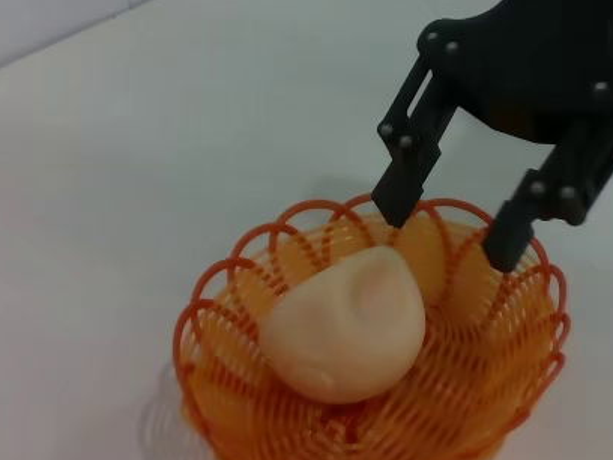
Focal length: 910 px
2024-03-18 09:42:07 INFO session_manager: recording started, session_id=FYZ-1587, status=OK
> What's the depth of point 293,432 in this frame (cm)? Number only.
36.4
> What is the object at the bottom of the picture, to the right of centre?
It is an orange woven basket with a looped rim.
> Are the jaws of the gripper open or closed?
The jaws of the gripper are open.
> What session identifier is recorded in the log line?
The recorded session identifier is FYZ-1587.
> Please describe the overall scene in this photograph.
A black two-jawed gripper reaches in from the upper right above an orange basket with a looped rim. Inside the basket rests a single smooth, pale, rounded item with an indentation near its top. The basket stands on a plain, light-coloured surface.
